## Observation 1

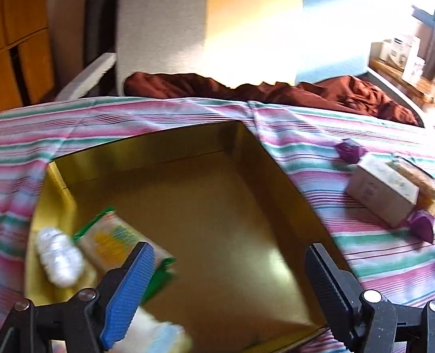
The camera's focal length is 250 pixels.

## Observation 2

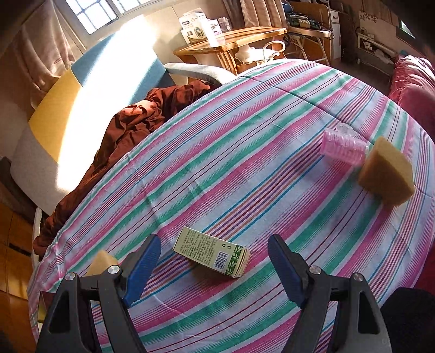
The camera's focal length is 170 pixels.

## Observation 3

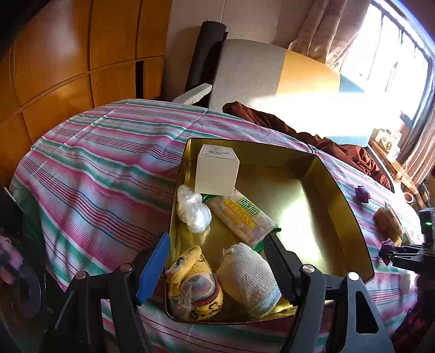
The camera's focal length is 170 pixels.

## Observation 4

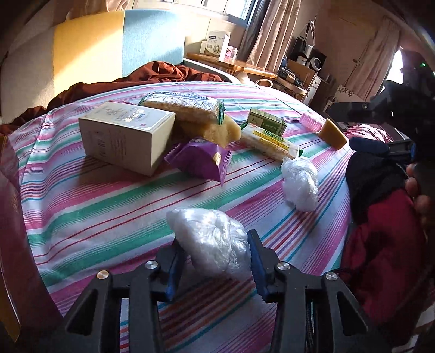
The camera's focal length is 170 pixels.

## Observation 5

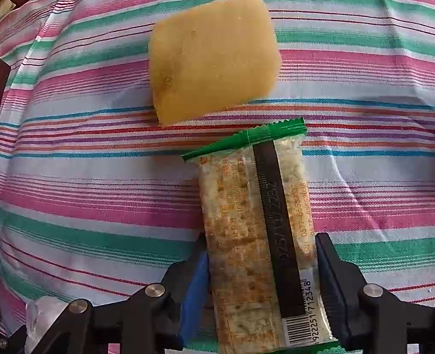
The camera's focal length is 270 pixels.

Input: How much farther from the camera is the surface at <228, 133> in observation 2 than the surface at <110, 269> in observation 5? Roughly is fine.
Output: 125 millimetres
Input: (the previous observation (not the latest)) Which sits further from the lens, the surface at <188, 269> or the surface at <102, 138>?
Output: the surface at <102, 138>
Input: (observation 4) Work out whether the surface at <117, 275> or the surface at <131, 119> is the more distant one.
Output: the surface at <131, 119>
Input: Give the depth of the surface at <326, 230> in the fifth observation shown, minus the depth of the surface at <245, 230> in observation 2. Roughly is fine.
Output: -64 millimetres
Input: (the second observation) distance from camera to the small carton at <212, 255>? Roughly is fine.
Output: ~146 millimetres
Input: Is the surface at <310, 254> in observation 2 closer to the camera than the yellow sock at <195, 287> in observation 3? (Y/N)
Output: N
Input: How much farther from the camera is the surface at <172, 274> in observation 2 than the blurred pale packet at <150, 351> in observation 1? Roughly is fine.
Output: 47 millimetres
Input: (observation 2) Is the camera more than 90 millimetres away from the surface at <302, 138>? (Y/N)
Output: Y
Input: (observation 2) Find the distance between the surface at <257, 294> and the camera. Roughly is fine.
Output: ~139 millimetres
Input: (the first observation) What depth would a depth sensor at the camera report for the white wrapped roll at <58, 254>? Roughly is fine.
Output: ~191 millimetres
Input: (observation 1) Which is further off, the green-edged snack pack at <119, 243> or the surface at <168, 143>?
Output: the surface at <168, 143>
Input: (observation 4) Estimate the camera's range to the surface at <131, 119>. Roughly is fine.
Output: ~130 millimetres
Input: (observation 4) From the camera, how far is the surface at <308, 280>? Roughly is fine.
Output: ~65 millimetres
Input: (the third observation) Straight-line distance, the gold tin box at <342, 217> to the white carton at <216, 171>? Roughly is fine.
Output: ~233 millimetres
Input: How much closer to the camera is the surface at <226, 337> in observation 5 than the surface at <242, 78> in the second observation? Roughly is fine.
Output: 240 millimetres
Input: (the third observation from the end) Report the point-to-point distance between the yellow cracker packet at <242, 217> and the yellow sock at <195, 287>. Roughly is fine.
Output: ~118 millimetres
